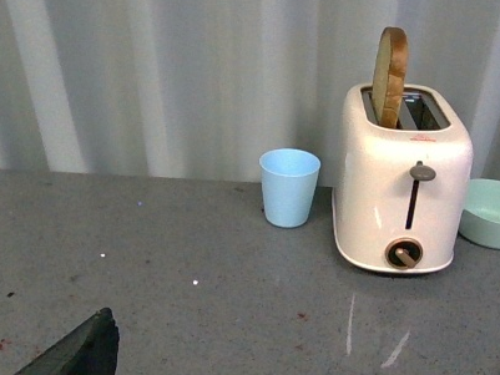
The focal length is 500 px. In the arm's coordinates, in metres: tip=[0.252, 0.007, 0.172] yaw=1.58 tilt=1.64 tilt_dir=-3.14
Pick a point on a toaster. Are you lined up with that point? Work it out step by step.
Toaster: at (399, 189)
Where the gripper would land if it went straight down: below the image
Gap right in the image: about 0.123 m
Gap up in the image: about 0.387 m
Image right, in the arm's axes = (cos(yaw), sin(yaw)) = (cos(1.58), sin(1.58)) = (-0.009, 1.000)
Image up, in the arm's axes = (-sin(yaw), cos(yaw)) = (-1.000, -0.009)
Move = gap right * image right + gap up * image up = 0.123 * (-0.009, 1.000) + 0.387 * (-1.000, -0.009) = (-0.388, 0.120) m
Target = tip + move = (0.252, 0.007) + (-0.388, 0.120) = (-0.136, 0.127) m
Distance to move = sqrt((-0.388)^2 + 0.120^2) = 0.406 m
Lined up (within 0.02 m)? 0.406 >= 0.02, so no
